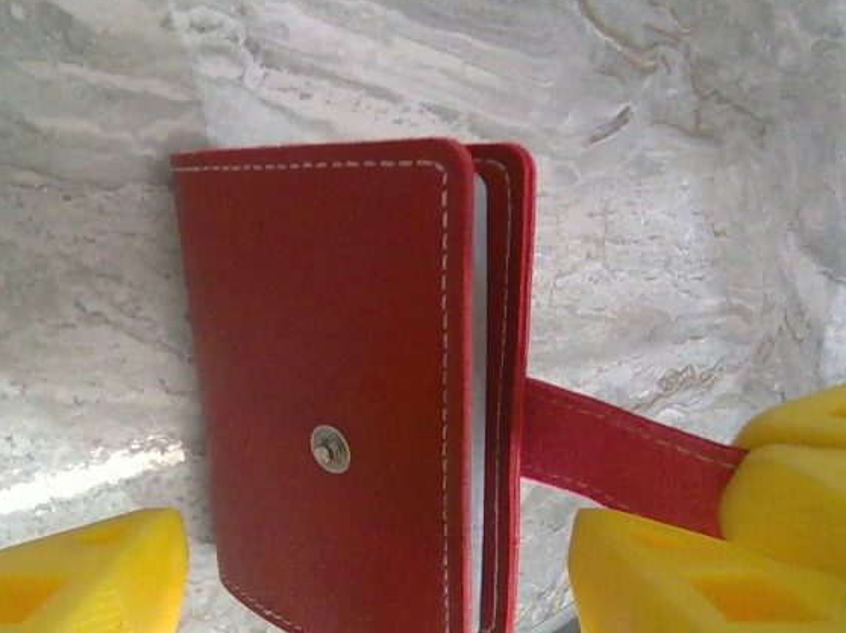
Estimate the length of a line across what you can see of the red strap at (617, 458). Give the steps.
Physical size: about 3.3 cm
Edges: (524, 427), (720, 493)
Size in pixels = sqrt((720 - 524)^2 + (493 - 427)^2) = 207 px
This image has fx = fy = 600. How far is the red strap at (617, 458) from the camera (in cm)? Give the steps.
Distance = focal length * physical size / size in pixels = 600 * 3.3 / 207 = 9.6 cm
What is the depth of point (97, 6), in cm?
11.7
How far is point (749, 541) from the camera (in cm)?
8.2
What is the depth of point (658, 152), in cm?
22.2
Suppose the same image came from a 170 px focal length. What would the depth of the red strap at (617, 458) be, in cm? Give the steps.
Distance = focal length * physical size / size in pixels = 170 * 3.3 / 207 = 2.7 cm
